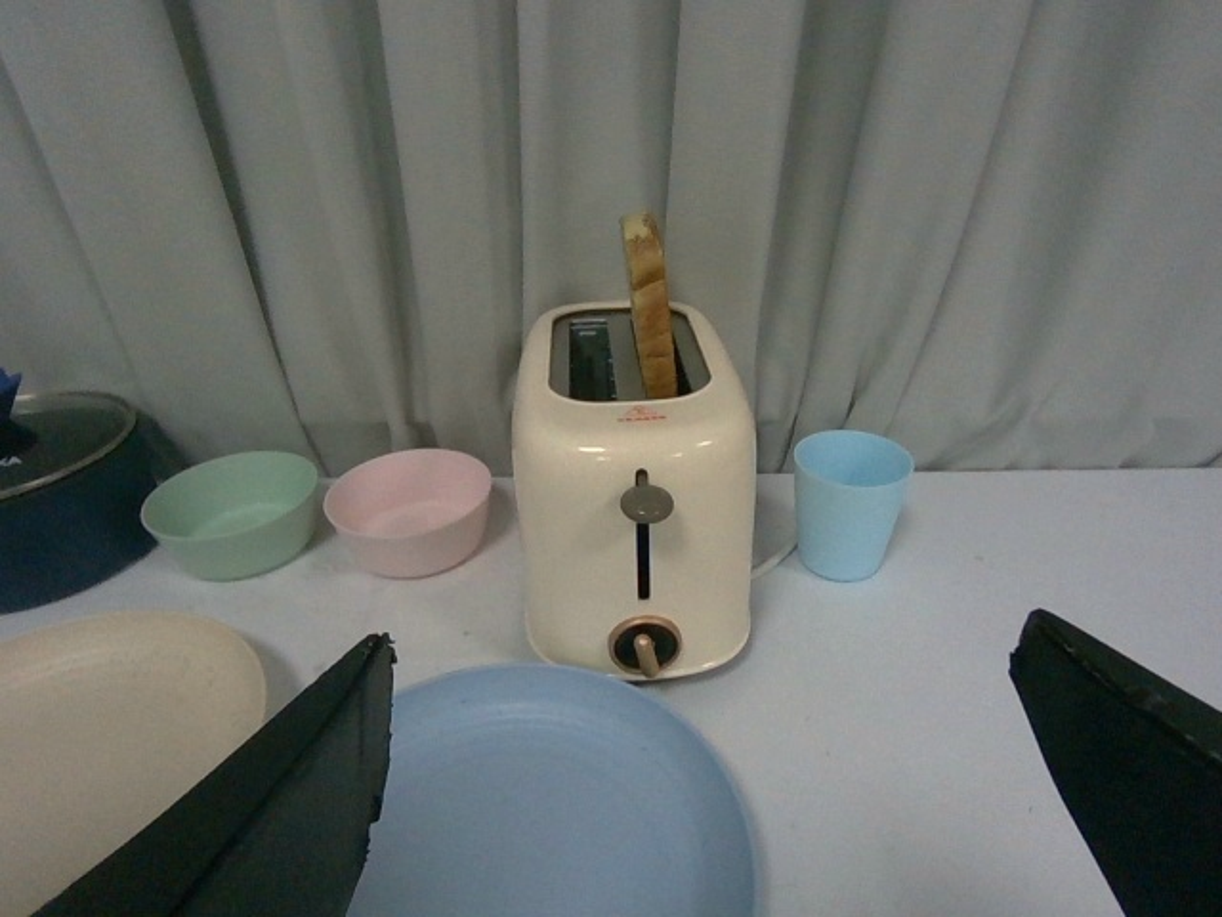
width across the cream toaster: 122 mm
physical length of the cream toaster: 196 mm
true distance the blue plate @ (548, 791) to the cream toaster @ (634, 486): 156 mm
